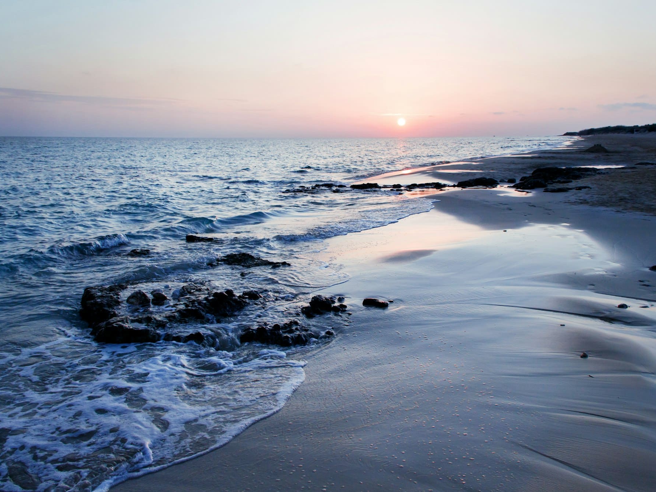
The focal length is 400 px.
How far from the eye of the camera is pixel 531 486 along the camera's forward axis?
8.07 ft

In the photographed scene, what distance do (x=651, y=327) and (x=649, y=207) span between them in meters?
8.09

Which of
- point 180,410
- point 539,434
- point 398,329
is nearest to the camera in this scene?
point 539,434

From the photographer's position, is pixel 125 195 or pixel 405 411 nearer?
pixel 405 411

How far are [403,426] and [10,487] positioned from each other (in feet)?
9.35

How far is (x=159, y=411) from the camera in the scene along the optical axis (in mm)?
3695

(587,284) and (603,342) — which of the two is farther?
(587,284)

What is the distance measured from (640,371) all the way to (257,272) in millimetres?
6064

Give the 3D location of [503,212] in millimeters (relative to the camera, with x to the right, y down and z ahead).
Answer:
(5279, -1000, 12098)

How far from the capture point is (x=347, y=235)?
11.1 metres

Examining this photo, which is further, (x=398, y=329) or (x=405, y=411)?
(x=398, y=329)

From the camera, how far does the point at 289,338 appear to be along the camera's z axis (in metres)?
4.99

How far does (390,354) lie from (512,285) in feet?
9.30

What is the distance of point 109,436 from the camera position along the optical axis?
3.37 meters

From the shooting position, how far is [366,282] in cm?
696

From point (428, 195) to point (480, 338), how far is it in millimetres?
13580

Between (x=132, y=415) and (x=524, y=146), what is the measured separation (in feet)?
233

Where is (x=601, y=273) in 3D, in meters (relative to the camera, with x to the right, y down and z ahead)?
(4.28, 0.43, 6.27)

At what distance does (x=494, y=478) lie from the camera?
2.52 metres

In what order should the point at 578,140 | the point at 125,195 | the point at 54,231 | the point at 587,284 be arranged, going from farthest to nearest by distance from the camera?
the point at 578,140 > the point at 125,195 > the point at 54,231 > the point at 587,284

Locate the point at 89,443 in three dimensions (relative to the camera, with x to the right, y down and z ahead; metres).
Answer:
(-1.93, 1.60, 3.29)

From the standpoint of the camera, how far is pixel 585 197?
13044 mm

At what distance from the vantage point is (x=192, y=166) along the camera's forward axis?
42526mm
